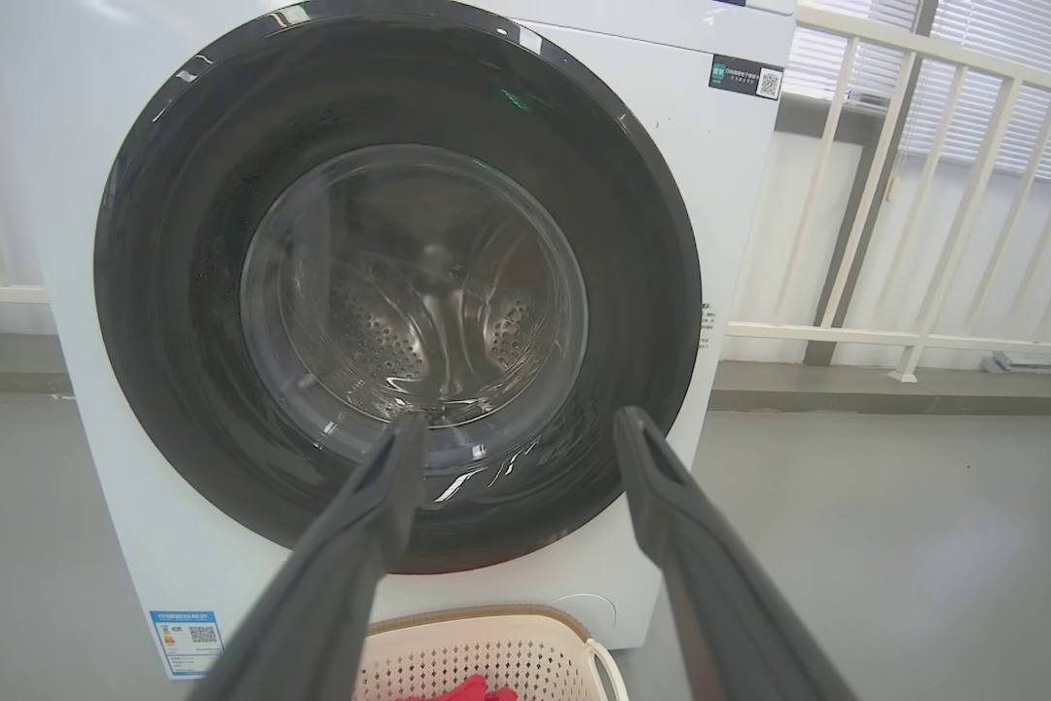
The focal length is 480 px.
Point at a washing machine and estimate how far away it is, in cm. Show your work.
Pixel: (391, 205)
Endpoints: (60, 338), (721, 338)
Size in the image = 721 - 60 = 661 px
Physical size ≈ 59.8 cm
Depth = focal length · physical size / size in the image = 480 · 59.8 / 661 = 43.4 cm
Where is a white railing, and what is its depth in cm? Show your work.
Pixel: (914, 339)
Endpoints: (942, 347), (1005, 60)
Size in the image = √((1005 - 942)² + (347 - 60)²) = 294 px
Physical size ≈ 90.1 cm
Depth = focal length · physical size / size in the image = 480 · 90.1 / 294 = 147.1 cm
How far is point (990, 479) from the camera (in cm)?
120.1
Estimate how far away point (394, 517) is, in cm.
8.6
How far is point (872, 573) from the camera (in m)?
0.856
